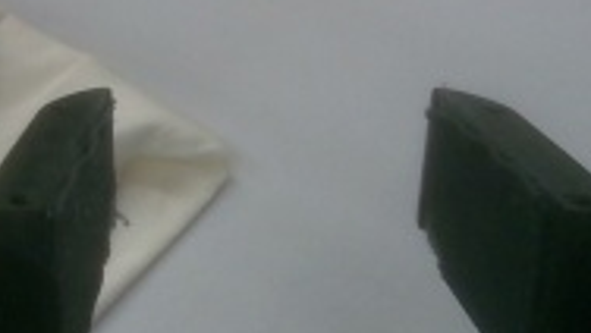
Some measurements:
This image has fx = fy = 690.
Query: how far away is the spot at (171, 92) from the camera in this shot
(Unit: mm) Format: JSON
Result: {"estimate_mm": 265}
Query: Please tell me the depth of the spot at (58, 133) as seen from the camera. (Unit: mm) Format: JSON
Result: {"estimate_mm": 86}
Query: For this image, determine the depth of the spot at (303, 315). (Unit: mm) Format: JSON
Result: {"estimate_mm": 200}
